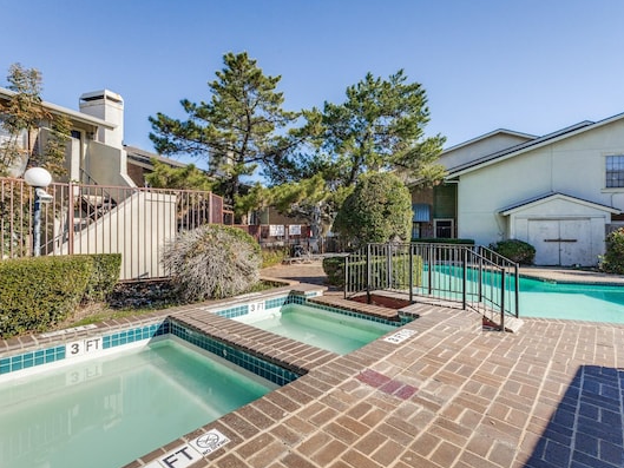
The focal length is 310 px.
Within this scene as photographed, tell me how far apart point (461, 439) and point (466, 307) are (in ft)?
12.9

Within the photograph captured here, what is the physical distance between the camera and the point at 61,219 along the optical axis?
288 inches

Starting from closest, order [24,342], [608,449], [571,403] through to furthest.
[608,449] < [571,403] < [24,342]

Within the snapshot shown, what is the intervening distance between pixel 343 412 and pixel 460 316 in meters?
3.47

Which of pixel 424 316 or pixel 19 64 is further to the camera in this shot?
pixel 19 64

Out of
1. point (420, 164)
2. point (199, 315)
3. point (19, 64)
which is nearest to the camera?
point (199, 315)

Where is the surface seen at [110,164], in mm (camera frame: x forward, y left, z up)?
(15134, 9571, 3321)

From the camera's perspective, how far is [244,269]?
7389 mm

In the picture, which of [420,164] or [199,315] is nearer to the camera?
[199,315]

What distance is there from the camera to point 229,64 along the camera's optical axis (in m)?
14.2

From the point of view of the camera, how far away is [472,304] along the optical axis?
5905 millimetres

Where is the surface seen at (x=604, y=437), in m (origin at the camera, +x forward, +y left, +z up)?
(2.28, -2.16, -1.51)

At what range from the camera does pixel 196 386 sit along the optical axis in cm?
419

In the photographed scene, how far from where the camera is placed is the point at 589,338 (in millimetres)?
4701

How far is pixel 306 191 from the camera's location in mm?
13980

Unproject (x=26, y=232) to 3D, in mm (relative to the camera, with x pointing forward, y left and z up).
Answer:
(6711, 5958, 31)

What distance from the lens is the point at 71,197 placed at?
7.26 m

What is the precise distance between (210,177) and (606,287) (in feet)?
53.0

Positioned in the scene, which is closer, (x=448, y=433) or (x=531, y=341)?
(x=448, y=433)

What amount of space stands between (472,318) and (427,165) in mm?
14088

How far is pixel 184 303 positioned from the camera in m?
6.57

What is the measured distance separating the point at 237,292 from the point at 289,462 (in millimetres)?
5361

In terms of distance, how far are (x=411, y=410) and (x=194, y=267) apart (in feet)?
17.6
